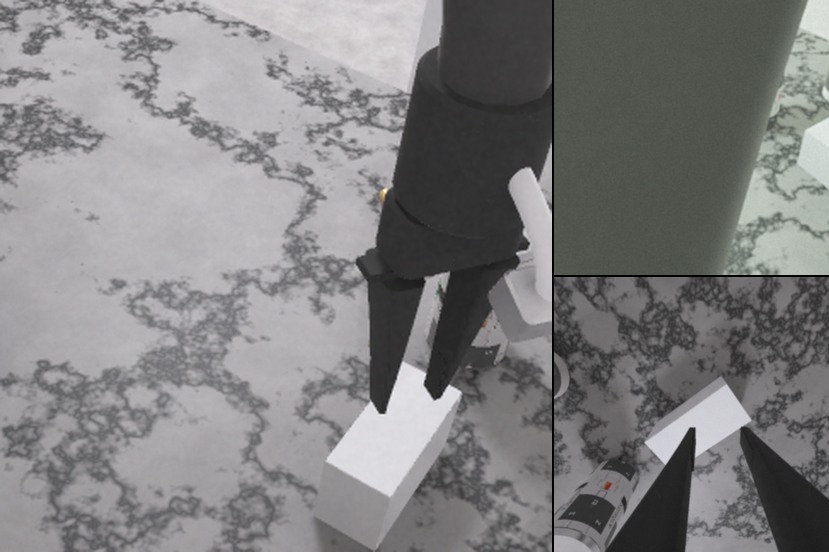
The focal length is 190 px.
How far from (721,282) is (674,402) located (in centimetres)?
15.2

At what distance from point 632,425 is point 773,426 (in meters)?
0.20

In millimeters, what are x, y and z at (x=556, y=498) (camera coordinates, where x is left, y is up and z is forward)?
(213, -133, 323)

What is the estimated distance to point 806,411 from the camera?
0.837 ft

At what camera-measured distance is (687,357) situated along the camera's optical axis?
0.24 metres

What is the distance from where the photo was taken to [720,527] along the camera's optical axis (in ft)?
1.08

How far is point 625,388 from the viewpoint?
0.26 metres

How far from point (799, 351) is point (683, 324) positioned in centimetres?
14.9

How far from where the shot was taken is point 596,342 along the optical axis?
0.24 m

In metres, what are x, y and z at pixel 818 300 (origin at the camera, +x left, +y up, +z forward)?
(-0.148, 0.133, 0.212)

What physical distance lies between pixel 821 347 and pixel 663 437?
0.729 feet

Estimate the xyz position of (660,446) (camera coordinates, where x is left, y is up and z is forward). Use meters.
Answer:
(0.033, -0.035, 0.214)

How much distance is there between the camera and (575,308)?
23.3 centimetres

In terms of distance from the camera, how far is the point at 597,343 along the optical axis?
0.24 metres

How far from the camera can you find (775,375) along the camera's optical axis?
242mm

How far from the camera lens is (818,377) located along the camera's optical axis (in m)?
0.24
